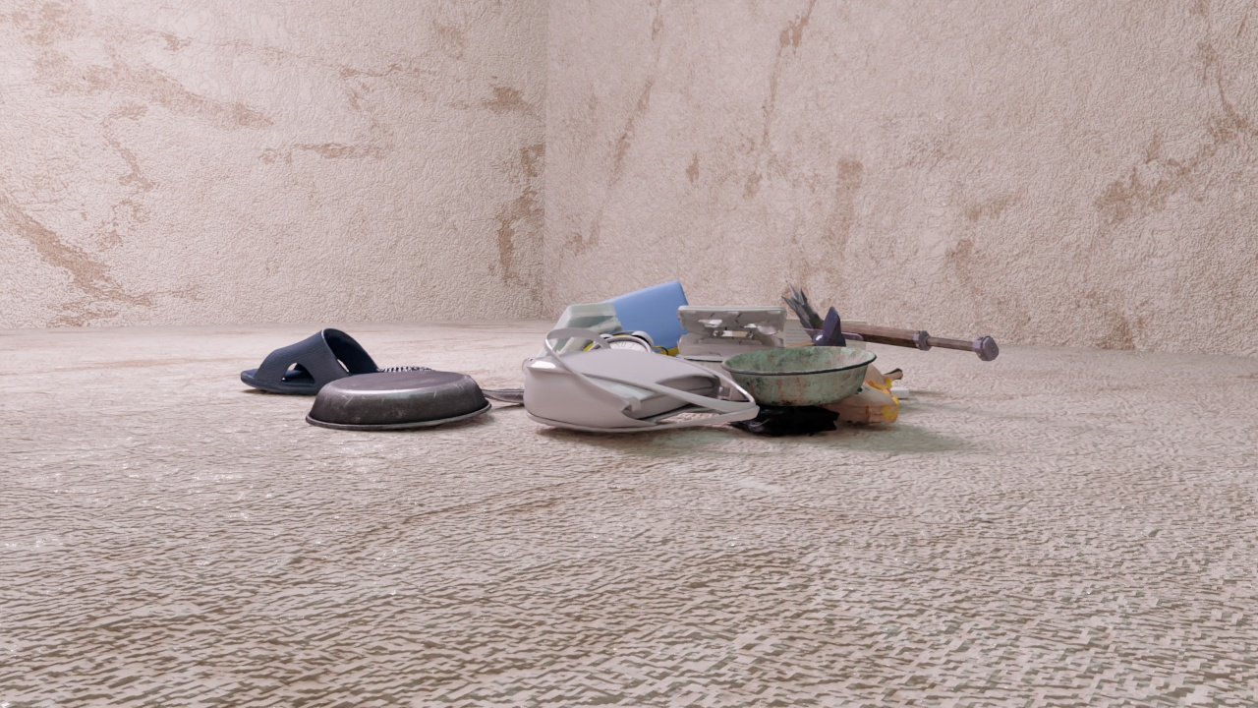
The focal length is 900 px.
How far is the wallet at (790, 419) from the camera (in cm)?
92.8
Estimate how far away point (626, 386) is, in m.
0.843
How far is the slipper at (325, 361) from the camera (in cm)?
113.7
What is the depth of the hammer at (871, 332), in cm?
114.6
